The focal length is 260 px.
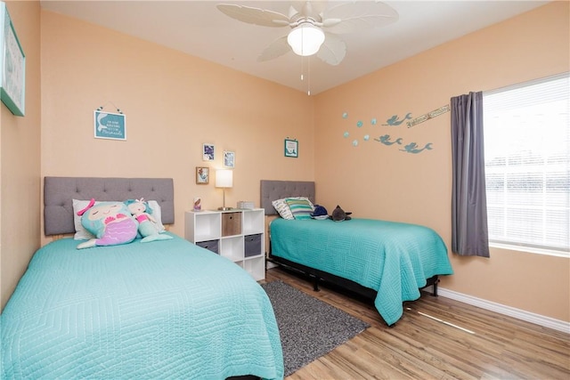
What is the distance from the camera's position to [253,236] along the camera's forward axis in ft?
10.6

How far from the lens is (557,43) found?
212cm

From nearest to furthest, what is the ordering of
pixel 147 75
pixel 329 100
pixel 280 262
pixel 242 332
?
pixel 242 332 → pixel 147 75 → pixel 280 262 → pixel 329 100

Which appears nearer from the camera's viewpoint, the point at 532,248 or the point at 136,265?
the point at 136,265

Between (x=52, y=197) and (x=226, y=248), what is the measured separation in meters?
1.75

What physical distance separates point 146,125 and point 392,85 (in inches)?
115

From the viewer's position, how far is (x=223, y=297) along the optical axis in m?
1.12

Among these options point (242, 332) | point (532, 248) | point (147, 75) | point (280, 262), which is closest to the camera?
point (242, 332)

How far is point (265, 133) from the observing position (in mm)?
3756

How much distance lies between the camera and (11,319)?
87cm

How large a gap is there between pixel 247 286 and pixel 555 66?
9.72ft

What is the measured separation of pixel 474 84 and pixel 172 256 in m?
3.11

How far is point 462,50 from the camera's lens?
2.65 m

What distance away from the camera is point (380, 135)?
11.1ft

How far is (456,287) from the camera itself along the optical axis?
270 centimetres

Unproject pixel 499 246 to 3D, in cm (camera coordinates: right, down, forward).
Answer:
(202, 53, 244)

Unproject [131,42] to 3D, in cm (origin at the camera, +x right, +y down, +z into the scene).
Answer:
(-158, -152, 267)

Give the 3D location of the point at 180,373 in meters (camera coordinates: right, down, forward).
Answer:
(-0.39, 0.69, 0.97)

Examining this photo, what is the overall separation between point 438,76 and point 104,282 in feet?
11.2

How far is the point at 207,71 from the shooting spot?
3182 mm

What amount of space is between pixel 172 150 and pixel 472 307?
3.49 m

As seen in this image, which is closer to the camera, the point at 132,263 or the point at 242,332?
the point at 242,332

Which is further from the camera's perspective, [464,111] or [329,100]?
[329,100]
